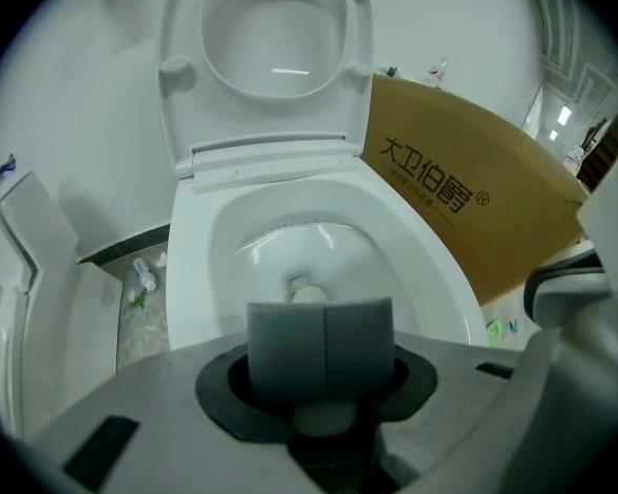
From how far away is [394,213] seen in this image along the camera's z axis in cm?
23.1

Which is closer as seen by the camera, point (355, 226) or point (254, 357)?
point (254, 357)

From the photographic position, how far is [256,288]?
31.0cm

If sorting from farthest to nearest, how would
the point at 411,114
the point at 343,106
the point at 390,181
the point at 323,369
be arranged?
the point at 390,181 → the point at 411,114 → the point at 343,106 → the point at 323,369

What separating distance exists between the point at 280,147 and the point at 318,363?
30.9 cm

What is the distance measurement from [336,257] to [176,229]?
12.36 inches

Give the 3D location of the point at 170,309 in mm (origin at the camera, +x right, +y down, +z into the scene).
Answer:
(-127, 58, 115)

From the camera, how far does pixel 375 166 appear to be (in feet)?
1.809

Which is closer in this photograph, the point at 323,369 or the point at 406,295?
the point at 323,369

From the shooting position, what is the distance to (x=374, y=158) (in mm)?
545

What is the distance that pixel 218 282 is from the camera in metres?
0.154

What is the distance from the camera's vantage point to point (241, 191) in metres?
0.230

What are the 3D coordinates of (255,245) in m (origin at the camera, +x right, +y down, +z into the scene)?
(-0.109, -0.003, 0.315)

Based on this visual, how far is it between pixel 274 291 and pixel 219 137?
0.329 m

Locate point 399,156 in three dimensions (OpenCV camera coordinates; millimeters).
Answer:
(298, -299, 441)

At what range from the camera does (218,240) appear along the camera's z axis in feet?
0.622

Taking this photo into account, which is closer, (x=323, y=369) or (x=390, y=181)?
(x=323, y=369)

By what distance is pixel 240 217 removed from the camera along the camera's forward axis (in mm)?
243

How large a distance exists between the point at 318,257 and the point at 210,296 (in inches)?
11.27

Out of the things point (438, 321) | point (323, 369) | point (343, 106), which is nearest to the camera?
point (323, 369)

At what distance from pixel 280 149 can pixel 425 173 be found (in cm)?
41.4

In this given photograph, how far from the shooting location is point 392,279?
25.8 cm

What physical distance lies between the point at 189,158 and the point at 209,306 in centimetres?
24.7
